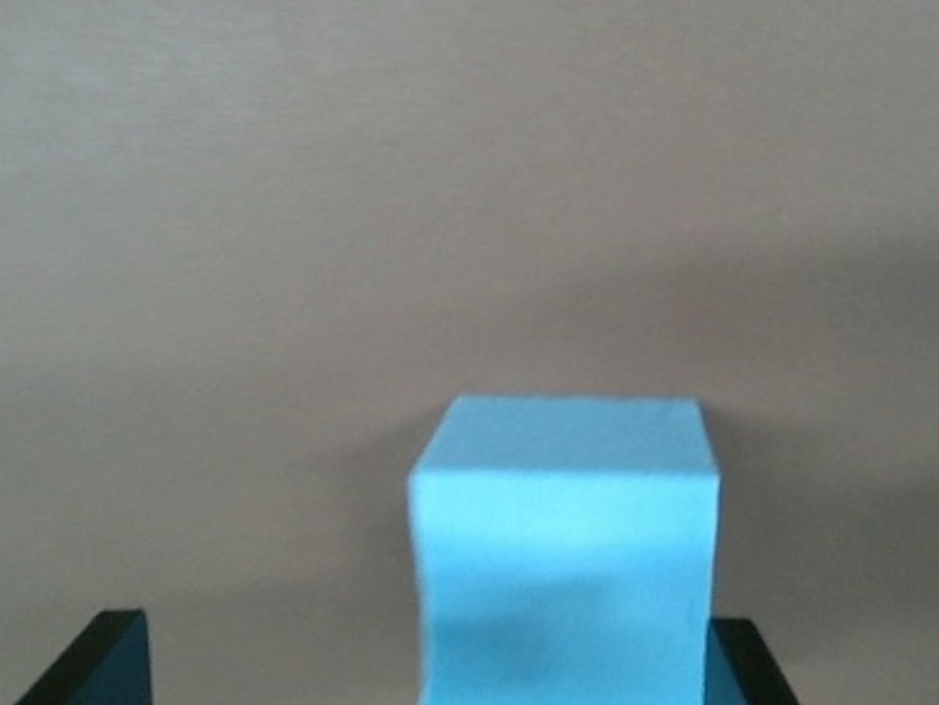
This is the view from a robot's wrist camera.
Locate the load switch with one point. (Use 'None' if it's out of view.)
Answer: None
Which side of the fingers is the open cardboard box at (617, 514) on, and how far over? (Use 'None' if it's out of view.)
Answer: None
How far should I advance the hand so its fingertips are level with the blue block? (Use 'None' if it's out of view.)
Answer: Something like 2.3 centimetres.
